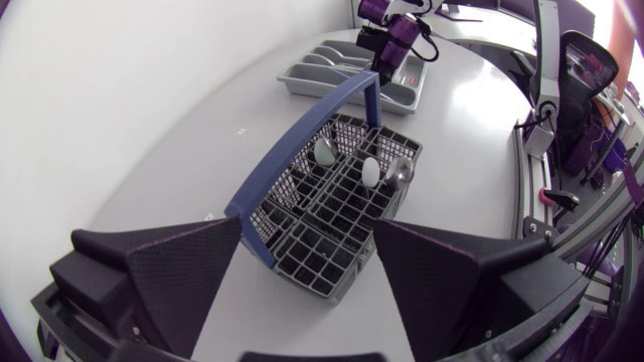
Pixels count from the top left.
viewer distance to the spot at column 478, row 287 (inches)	1.4
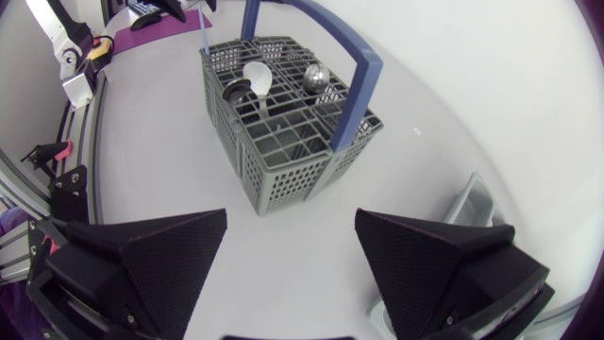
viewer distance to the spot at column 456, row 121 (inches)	20.9
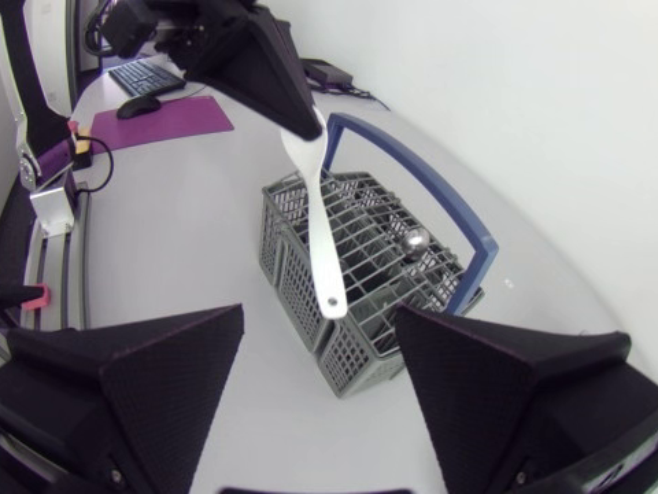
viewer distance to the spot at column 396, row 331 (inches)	4.2
